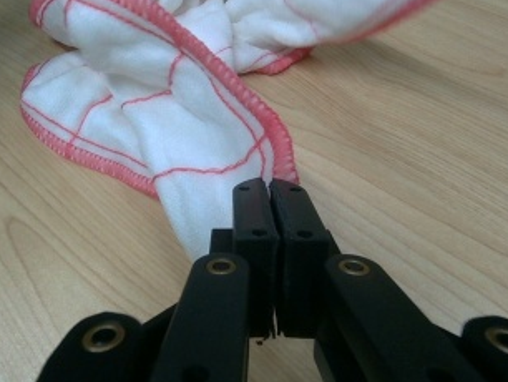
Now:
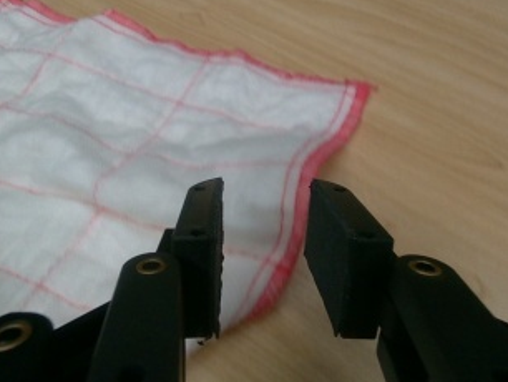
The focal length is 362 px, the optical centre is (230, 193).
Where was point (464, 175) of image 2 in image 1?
out of view
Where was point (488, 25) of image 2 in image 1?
out of view
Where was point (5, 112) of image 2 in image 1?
out of view
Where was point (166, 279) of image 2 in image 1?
on the gripper
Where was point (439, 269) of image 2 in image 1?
on the gripper
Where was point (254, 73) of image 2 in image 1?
out of view
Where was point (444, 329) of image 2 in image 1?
on the gripper
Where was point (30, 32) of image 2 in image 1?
out of view
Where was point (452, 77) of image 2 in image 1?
out of view
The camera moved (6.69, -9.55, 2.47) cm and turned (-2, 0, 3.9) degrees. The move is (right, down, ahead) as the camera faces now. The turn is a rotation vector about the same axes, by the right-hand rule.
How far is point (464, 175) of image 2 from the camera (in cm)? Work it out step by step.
In image 1: out of view, so can't triangulate
Estimated depth ≈ 17.2 cm
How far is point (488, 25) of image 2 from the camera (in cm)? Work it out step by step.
In image 1: out of view, so can't triangulate
Estimated depth ≈ 22.1 cm
